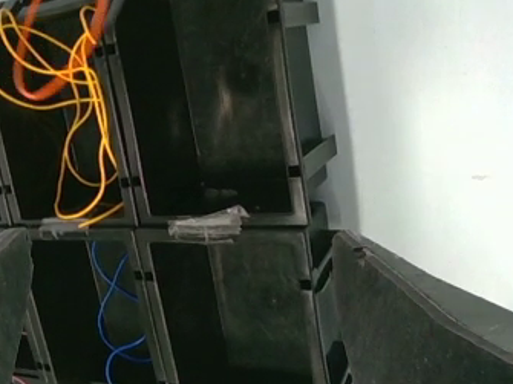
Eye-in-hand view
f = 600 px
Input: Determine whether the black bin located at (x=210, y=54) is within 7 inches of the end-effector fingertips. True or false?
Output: False.
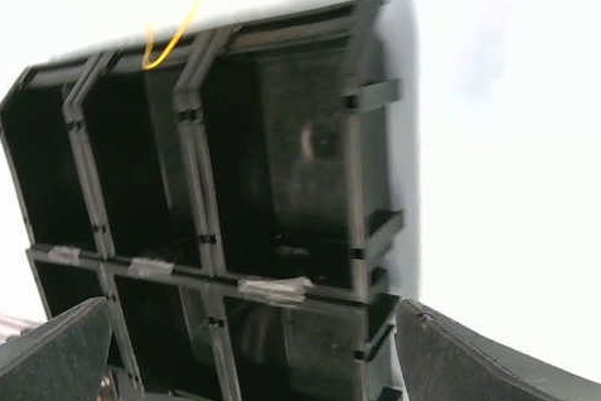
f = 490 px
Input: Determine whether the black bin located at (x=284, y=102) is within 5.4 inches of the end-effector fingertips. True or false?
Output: False.
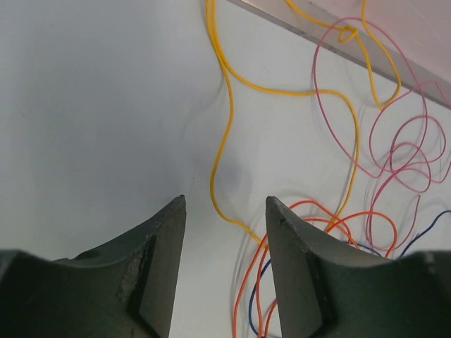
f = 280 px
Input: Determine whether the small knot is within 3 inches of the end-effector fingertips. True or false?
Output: False.
